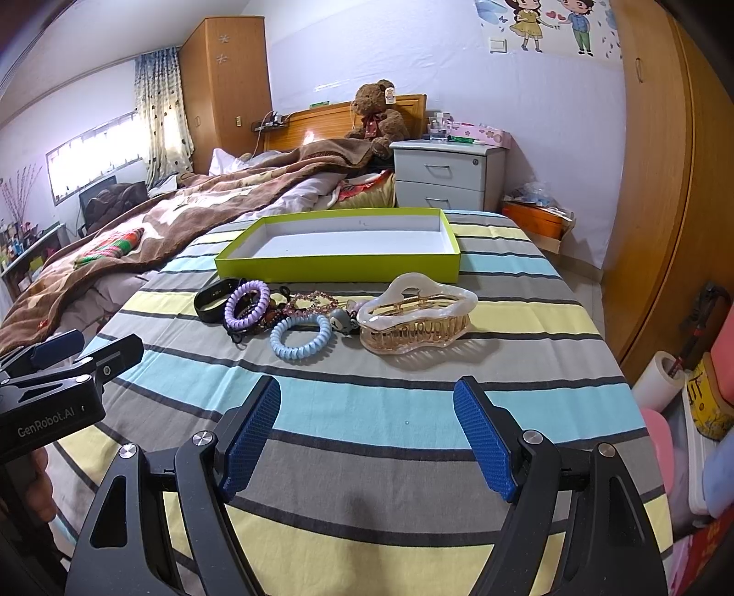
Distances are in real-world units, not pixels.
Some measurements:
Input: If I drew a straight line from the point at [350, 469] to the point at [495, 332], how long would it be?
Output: about 15.8 cm
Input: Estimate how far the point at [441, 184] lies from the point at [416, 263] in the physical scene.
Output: about 89.1 cm
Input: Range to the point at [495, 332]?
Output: about 21.9 cm
